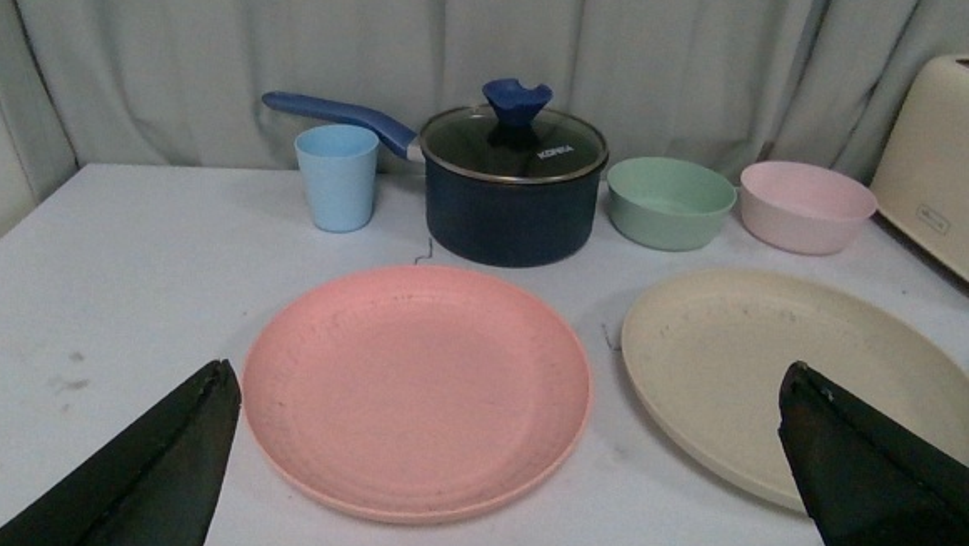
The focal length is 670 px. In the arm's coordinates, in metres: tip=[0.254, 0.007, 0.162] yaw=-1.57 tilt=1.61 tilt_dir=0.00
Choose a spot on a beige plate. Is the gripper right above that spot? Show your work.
Beige plate: pixel (722, 368)
Spot straight below the gripper: below the picture
Error right in the picture ~ 0.208 m
Error up in the picture ~ 0.290 m
Picture right, in the arm's axes = (cos(yaw), sin(yaw)) = (cos(-1.57), sin(-1.57)) = (0.001, -1.000)
Picture up, in the arm's axes = (-sin(yaw), cos(yaw)) = (1.000, 0.001)
Move = error right * picture right + error up * picture up = 0.208 * (0.001, -1.000) + 0.290 * (1.000, 0.001) = (0.290, -0.208) m
New position = tip + move = (0.254, 0.007) + (0.290, -0.208) = (0.544, -0.201) m
Length of the move = sqrt(0.290**2 + (-0.208)**2) = 0.357 m
Lined up (within 0.02 m)? 0.357 >= 0.02, so no
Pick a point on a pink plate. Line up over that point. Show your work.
Pink plate: pixel (416, 389)
Spot straight below the gripper: below the picture
Error right in the picture ~ -0.011 m
Error up in the picture ~ 0.270 m
Picture right, in the arm's axes = (cos(yaw), sin(yaw)) = (cos(-1.57), sin(-1.57)) = (0.001, -1.000)
Picture up, in the arm's axes = (-sin(yaw), cos(yaw)) = (1.000, 0.001)
Move = error right * picture right + error up * picture up = -0.011 * (0.001, -1.000) + 0.270 * (1.000, 0.001) = (0.270, 0.011) m
New position = tip + move = (0.254, 0.007) + (0.270, 0.011) = (0.524, 0.018) m
Length of the move = sqrt(0.270**2 + 0.011**2) = 0.270 m
Already lined up (within 0.02 m)? 0.270 >= 0.02, so no
